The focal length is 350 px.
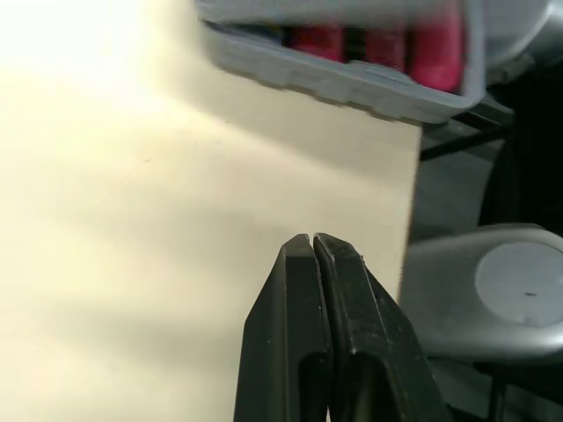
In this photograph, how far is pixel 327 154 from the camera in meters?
0.15

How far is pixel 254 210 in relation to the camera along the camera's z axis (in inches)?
5.34

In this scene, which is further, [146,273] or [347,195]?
[347,195]

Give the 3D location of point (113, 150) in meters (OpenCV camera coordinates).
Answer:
(-0.065, -0.024, 0.132)

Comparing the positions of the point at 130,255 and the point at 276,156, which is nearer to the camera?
the point at 130,255

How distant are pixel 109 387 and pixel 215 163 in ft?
0.28

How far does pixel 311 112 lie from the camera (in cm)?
15.2

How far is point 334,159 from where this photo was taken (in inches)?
5.84

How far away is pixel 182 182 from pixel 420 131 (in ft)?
0.36

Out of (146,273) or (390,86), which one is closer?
(146,273)

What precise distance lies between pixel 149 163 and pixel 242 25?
0.07m

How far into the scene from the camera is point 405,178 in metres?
0.15

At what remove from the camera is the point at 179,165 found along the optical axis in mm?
135

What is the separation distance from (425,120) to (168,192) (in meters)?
0.12

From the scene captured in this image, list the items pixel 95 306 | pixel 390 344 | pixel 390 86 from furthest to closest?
1. pixel 390 86
2. pixel 95 306
3. pixel 390 344

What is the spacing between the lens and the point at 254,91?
0.15 metres

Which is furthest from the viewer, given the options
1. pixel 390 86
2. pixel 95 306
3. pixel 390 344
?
pixel 390 86

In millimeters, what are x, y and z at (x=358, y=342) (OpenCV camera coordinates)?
(12, 22, 57)

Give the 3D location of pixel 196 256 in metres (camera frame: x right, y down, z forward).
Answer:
(-0.032, 0.016, 0.127)

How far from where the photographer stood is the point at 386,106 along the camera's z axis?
0.498 feet

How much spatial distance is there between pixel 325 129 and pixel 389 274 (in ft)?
0.22

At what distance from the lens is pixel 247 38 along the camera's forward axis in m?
0.13

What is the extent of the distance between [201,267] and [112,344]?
0.04m
